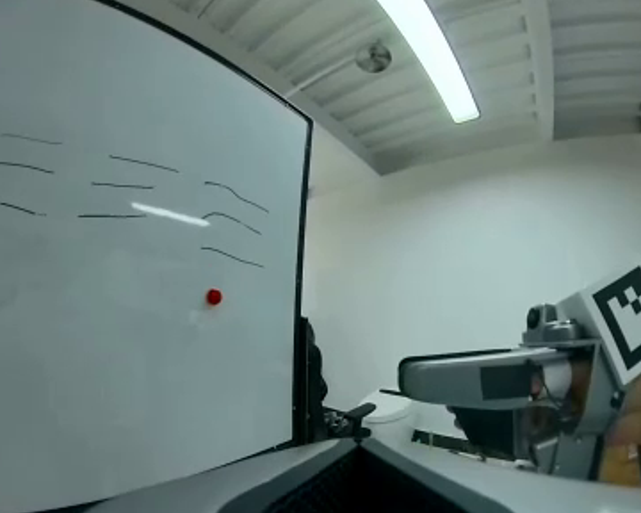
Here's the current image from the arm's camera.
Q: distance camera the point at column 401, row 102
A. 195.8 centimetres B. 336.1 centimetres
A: A. 195.8 centimetres
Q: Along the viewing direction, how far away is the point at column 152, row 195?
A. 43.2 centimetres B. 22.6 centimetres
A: A. 43.2 centimetres
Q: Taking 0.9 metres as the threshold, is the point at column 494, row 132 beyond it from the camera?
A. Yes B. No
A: A. Yes
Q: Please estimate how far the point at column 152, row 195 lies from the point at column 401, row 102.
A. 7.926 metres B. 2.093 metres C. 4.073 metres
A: B. 2.093 metres
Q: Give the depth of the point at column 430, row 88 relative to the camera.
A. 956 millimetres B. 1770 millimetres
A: B. 1770 millimetres
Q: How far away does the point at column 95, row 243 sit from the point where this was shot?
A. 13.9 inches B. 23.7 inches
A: A. 13.9 inches
